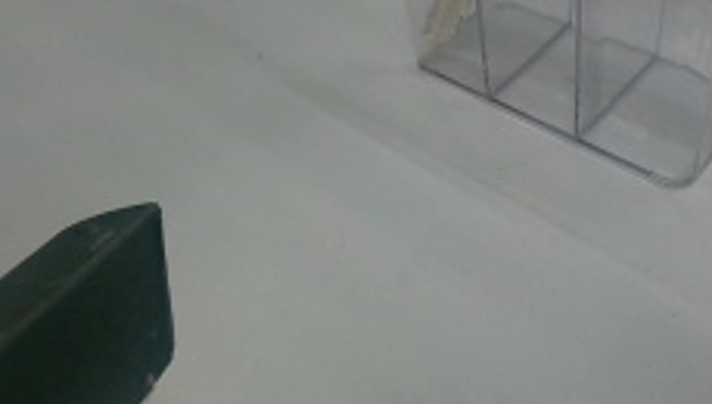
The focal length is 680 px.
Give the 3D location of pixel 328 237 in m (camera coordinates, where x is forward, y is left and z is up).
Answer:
(0.246, 0.010, -0.013)

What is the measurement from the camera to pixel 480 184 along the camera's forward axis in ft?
0.81

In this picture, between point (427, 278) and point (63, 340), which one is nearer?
point (63, 340)

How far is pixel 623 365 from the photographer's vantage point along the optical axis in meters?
0.19

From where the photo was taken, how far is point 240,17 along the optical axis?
1.154ft

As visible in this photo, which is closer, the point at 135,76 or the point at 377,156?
the point at 377,156

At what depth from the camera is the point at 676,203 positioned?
0.22m

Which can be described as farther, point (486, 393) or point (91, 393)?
point (486, 393)

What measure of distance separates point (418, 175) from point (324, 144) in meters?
0.04

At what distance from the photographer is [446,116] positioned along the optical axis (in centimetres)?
27.3

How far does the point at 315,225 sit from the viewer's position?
0.822ft

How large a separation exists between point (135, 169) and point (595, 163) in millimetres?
187

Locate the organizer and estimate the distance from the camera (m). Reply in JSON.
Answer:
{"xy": [623, 4], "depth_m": 0.186}

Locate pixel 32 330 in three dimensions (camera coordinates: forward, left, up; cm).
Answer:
(6.7, 3.1, -1.2)

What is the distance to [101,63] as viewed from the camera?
349 millimetres

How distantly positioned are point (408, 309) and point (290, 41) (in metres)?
0.16

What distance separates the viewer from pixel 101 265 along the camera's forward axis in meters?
0.08

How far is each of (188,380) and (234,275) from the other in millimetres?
40
